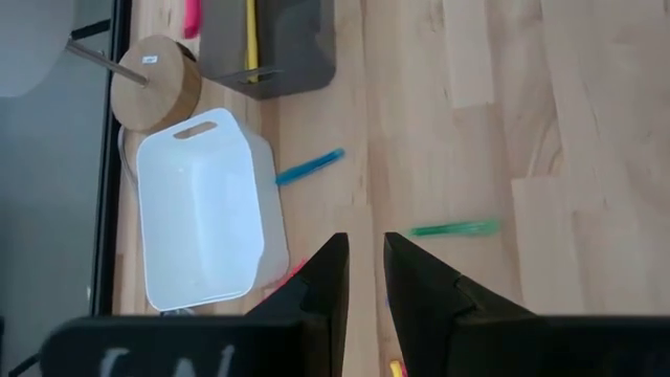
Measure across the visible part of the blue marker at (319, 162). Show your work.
Physical size ~ 8.9 cm
Edges: (277, 182), (343, 151)
Size in the image = sqrt((343 - 277)**2 + (182 - 151)**2) = 73 px
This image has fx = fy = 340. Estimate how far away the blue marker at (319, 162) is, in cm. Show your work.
Distance from the camera = focal length * physical size / size in the image = 340 * 8.9 / 73 = 41.5 cm
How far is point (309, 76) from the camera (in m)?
0.383
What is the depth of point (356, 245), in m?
0.370
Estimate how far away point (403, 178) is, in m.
0.362
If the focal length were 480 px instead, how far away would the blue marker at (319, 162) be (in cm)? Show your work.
Distance from the camera = focal length * physical size / size in the image = 480 * 8.9 / 73 = 58.5 cm
